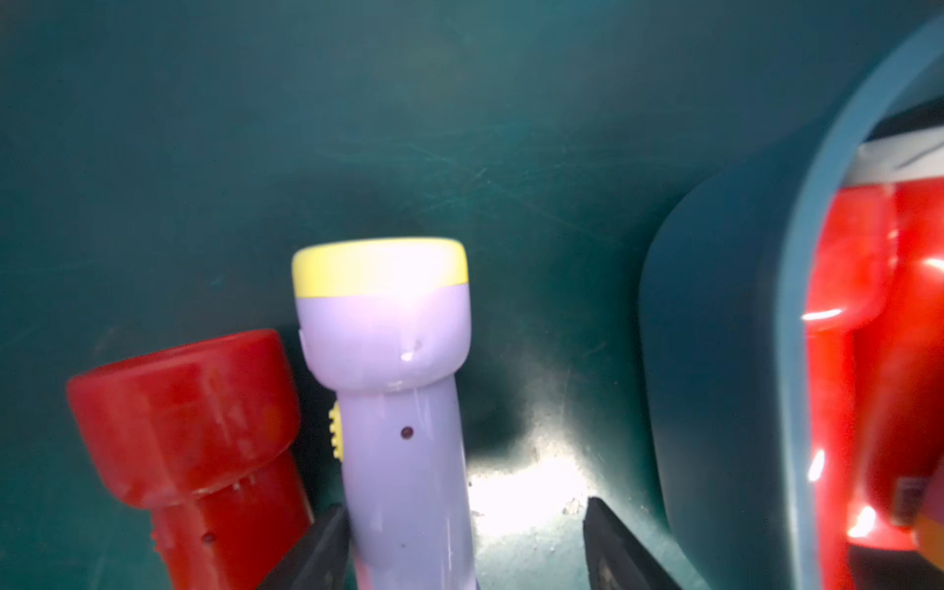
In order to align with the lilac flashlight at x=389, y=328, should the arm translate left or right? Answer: left
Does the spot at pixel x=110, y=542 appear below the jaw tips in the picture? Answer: yes
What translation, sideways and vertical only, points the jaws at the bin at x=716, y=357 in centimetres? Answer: right 5.4; up 4.6
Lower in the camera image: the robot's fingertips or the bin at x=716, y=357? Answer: the robot's fingertips
